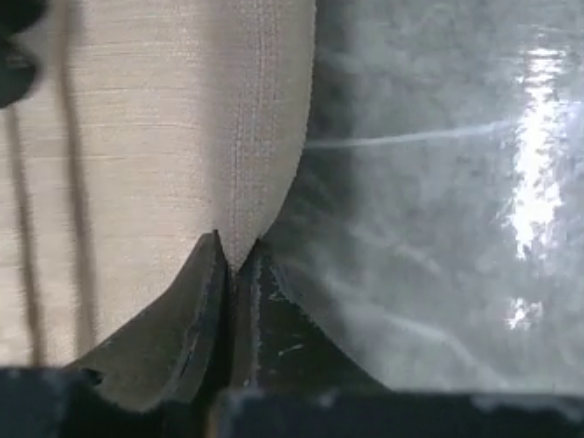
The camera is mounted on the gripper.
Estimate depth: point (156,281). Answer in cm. 16.1
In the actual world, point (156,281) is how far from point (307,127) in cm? 5.0
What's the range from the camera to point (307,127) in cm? 15.1
